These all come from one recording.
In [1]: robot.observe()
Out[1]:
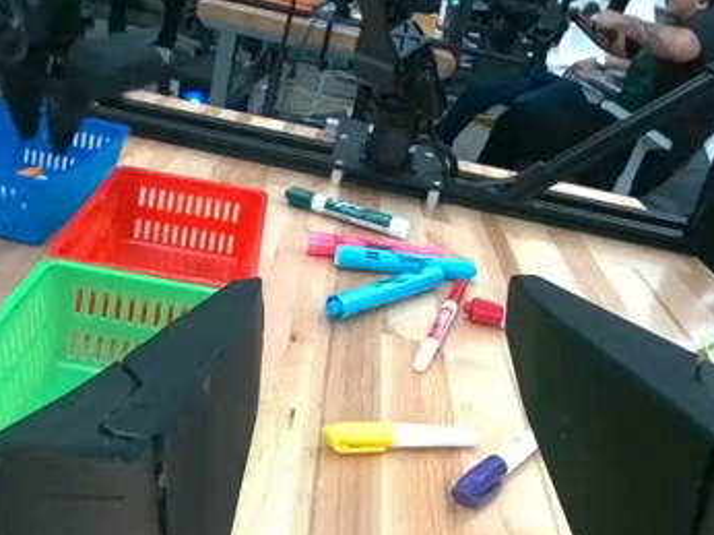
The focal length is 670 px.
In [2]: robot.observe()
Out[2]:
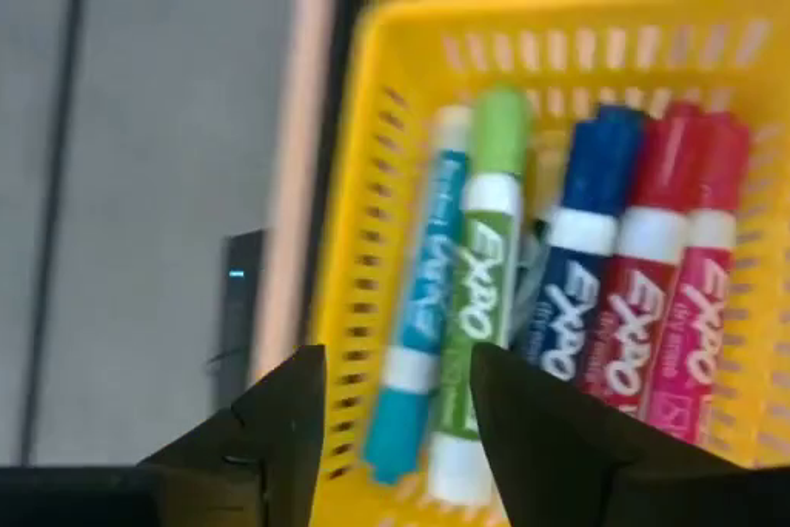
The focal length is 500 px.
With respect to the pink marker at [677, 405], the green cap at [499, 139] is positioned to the left in the frame.
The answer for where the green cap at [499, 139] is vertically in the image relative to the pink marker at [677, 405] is up.
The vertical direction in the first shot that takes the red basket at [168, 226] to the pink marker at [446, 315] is down.
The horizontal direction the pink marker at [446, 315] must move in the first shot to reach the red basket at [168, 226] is left.
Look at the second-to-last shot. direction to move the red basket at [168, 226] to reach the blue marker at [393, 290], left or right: right
